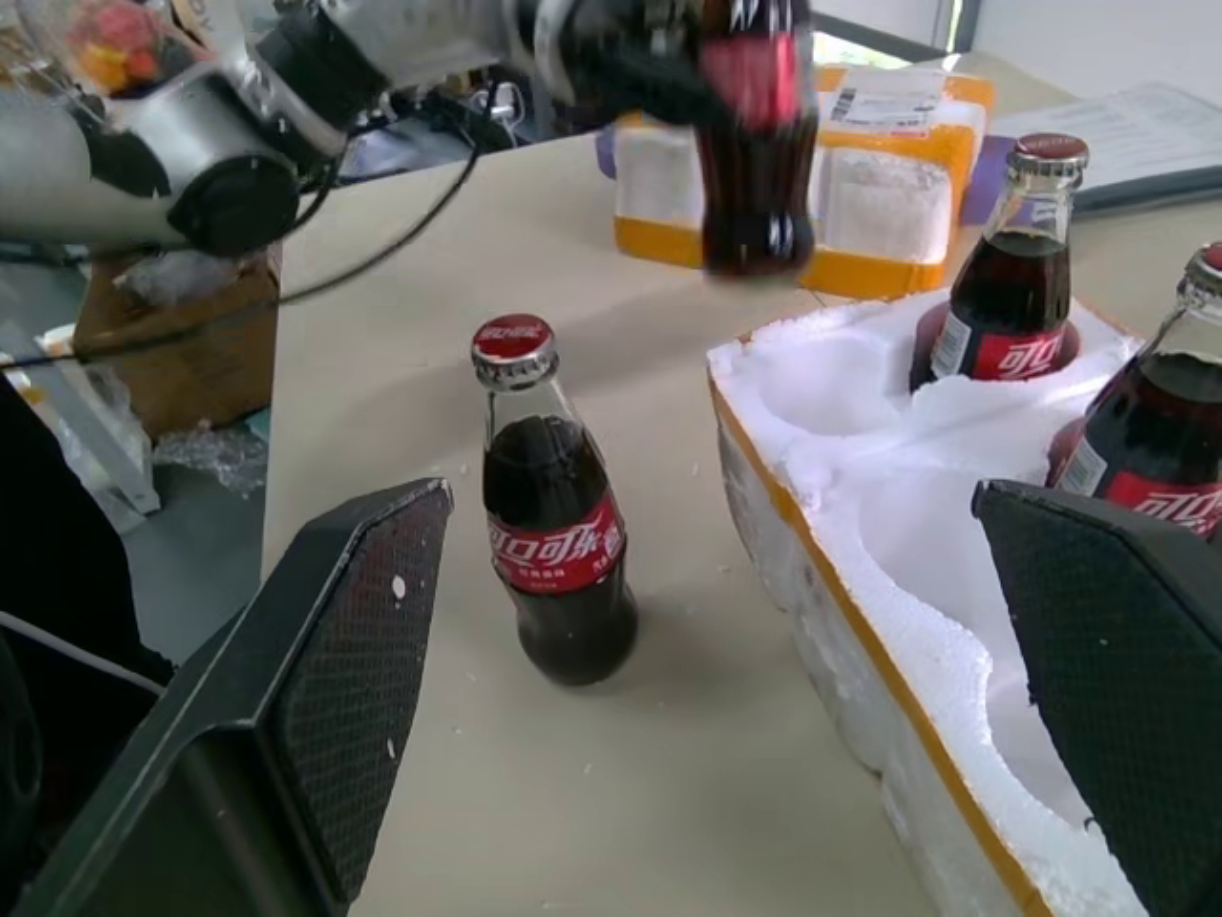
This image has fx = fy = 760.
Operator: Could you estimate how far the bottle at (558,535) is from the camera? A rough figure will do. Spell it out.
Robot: twenty-eight centimetres
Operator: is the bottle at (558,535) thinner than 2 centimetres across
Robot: no
